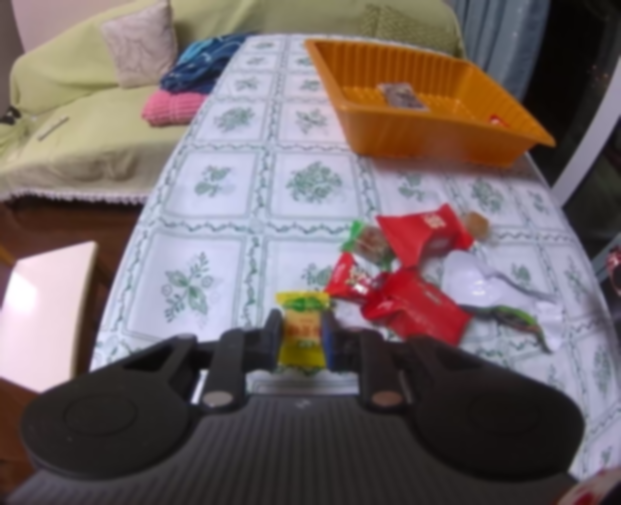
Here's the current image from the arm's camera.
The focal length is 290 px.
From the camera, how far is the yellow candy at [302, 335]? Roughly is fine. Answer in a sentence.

I'd say 159 millimeters.

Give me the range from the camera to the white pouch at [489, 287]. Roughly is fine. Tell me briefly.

167 millimeters.

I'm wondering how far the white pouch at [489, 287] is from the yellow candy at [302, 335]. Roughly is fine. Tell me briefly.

130 millimeters or so.

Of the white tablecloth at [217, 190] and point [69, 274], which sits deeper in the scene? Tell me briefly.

Point [69, 274], I'd say.

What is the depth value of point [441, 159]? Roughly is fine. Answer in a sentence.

I'd say 272 millimeters.

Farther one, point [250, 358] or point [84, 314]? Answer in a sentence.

Point [84, 314] is the farther one.

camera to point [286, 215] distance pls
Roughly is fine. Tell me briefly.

Somewhere near 221 millimeters.

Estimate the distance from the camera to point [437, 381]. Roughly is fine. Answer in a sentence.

It's about 63 millimeters away.

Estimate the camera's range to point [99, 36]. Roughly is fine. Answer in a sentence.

It's roughly 941 millimeters from the lens.

